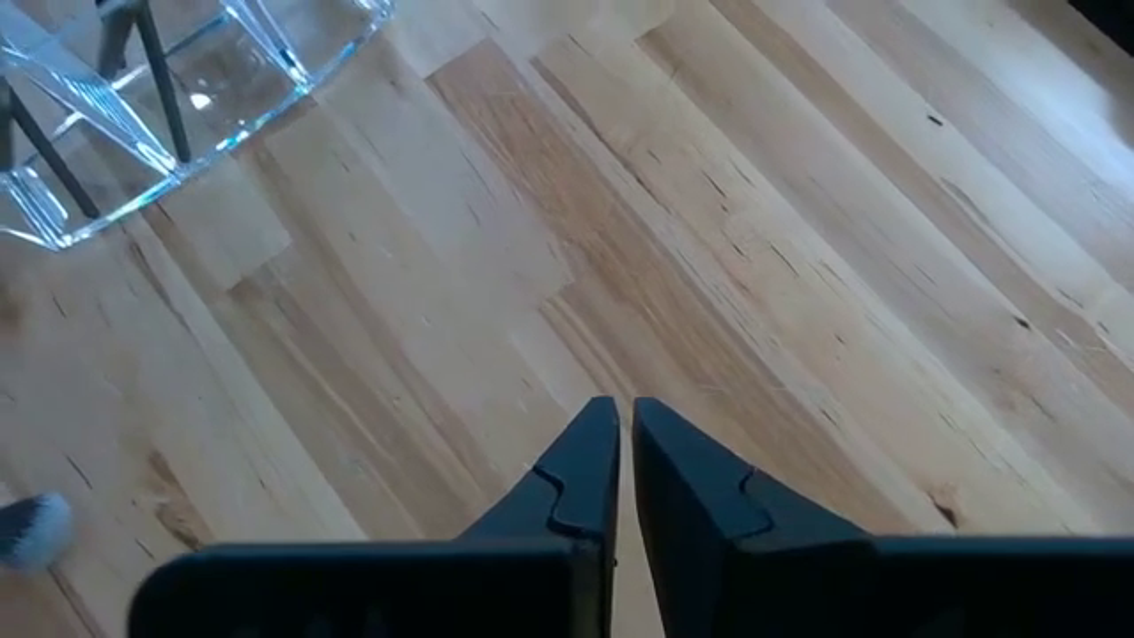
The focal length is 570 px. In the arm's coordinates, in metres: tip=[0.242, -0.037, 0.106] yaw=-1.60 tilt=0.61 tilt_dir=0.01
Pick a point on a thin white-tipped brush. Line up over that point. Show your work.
Thin white-tipped brush: at (38, 516)
Spot straight below the gripper: (613, 444)
Error right in the image ≈ -0.207 m
Error up in the image ≈ -0.027 m
Image right, in the arm's axes = (cos(yaw), sin(yaw)) = (cos(-1.60), sin(-1.60)) = (-0.029, -1.000)
Image up, in the arm's axes = (-sin(yaw), cos(yaw)) = (1.000, -0.029)
Move = error right * image right + error up * image up = -0.207 * (-0.029, -1.000) + (-0.027) * (1.000, -0.029) = (-0.021, 0.208) m
Target = tip + move = (0.242, -0.037) + (-0.021, 0.208) = (0.221, 0.171) m
Distance to move = sqrt((-0.021)^2 + 0.208^2) = 0.209 m
Already lined up (within 0.02 m)? 0.209 >= 0.02, so no
